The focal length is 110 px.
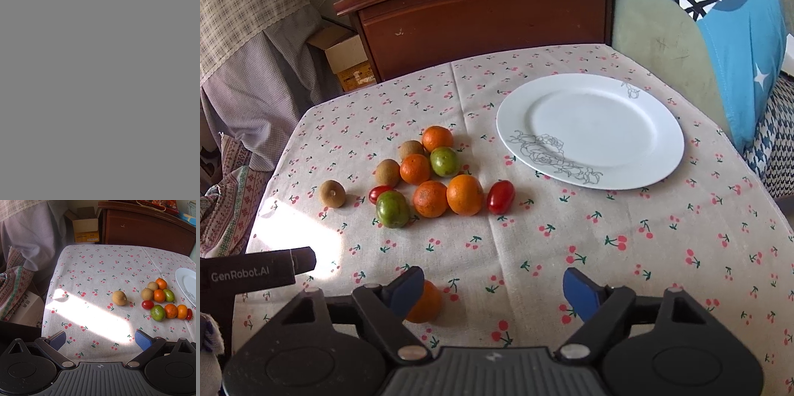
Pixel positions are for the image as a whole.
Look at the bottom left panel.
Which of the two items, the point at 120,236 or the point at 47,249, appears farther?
the point at 47,249

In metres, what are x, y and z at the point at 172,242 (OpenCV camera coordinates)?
(0.328, -0.255, 0.374)

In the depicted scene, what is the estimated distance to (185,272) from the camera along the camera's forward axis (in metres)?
0.30

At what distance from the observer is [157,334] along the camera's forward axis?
18.0cm

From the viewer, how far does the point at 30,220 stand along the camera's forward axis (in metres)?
0.32

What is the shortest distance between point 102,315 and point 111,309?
22 mm

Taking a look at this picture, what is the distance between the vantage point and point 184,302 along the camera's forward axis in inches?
8.97

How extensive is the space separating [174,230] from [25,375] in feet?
1.86

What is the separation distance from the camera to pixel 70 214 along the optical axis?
523 millimetres

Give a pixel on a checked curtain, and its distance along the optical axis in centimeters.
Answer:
[30,238], 37.8 centimeters

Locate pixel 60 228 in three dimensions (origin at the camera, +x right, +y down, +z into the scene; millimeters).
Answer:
(-173, -321, 422)

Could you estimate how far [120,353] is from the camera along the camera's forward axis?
0.16m

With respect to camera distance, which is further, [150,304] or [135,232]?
[135,232]

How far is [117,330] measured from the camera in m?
0.19

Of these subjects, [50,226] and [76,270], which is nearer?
[76,270]

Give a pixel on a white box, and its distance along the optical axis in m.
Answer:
(28, 310), 0.357 m

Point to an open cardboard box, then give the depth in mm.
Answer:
[86, 228], 472 mm

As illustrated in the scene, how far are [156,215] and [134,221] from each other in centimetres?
9.2

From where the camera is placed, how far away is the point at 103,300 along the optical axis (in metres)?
0.23

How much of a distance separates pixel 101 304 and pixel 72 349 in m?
0.10
